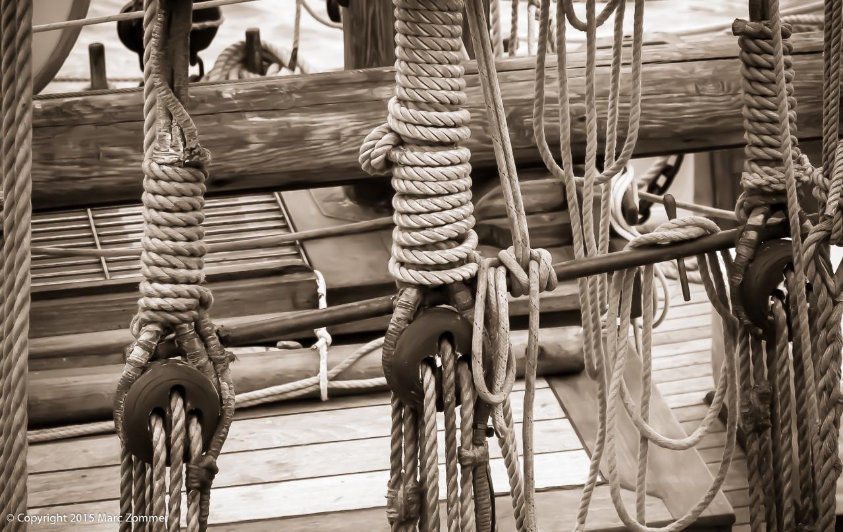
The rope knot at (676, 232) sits 258 cm from the camera.
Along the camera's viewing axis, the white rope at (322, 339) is 355 cm out.
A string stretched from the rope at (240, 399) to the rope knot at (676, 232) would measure 127 cm.
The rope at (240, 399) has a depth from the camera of 337 cm.
